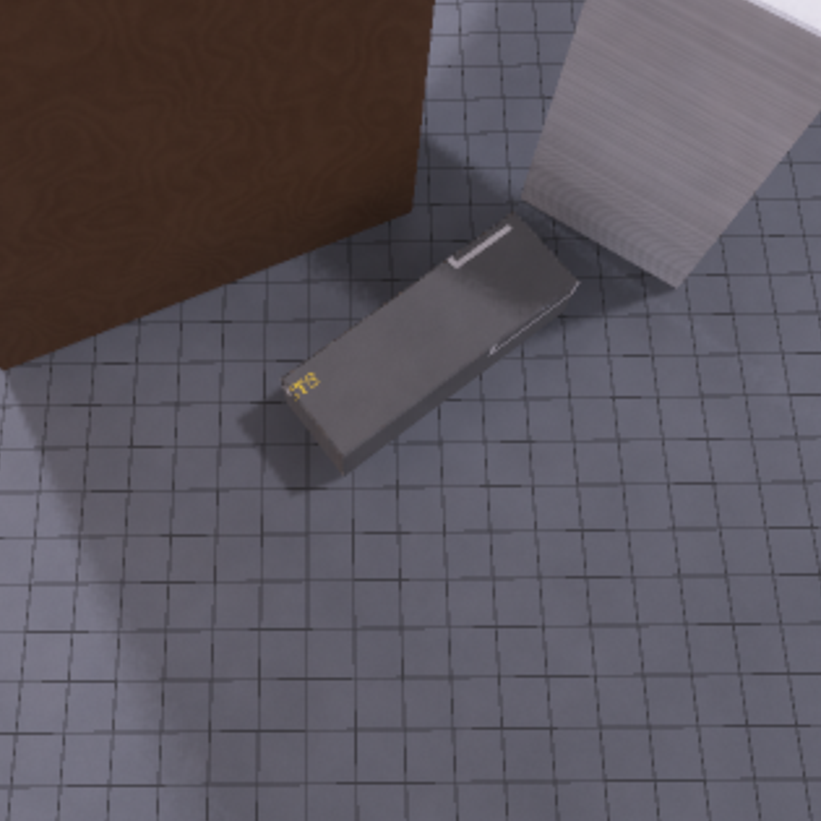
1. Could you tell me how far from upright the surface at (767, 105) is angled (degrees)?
0
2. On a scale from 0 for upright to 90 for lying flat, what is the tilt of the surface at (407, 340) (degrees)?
90
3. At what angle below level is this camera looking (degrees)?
74
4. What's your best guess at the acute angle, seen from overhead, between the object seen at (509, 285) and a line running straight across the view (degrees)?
38
